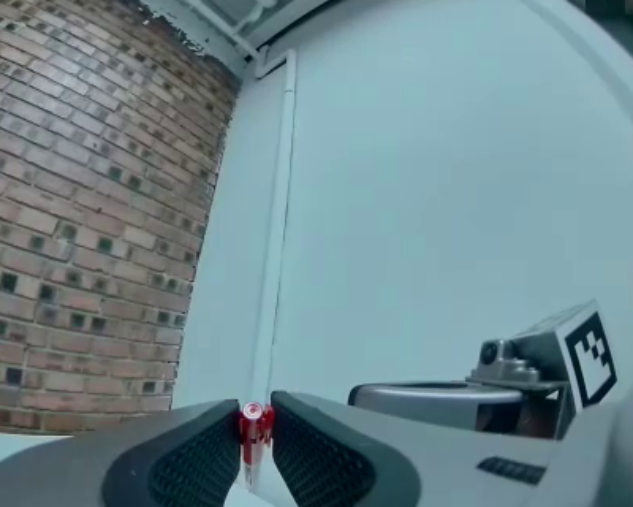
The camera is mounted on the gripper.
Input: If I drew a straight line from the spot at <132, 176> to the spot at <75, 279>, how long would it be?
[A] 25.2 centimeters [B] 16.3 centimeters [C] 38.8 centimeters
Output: C
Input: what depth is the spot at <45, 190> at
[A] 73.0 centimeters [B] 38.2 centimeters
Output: B
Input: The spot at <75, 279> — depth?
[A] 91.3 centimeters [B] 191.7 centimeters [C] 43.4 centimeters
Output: C
